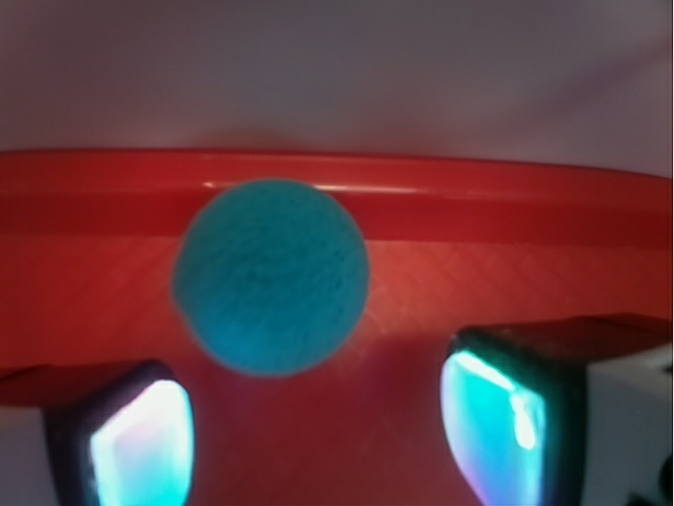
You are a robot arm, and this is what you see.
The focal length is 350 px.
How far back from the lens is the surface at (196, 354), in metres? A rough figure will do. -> ~0.09 m
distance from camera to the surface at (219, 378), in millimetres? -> ~92 mm
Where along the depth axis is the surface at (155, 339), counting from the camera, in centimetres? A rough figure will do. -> ~9 cm
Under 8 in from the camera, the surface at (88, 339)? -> yes
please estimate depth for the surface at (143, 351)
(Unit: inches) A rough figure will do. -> ~4 in
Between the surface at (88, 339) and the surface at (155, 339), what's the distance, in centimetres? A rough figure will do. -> ~2 cm
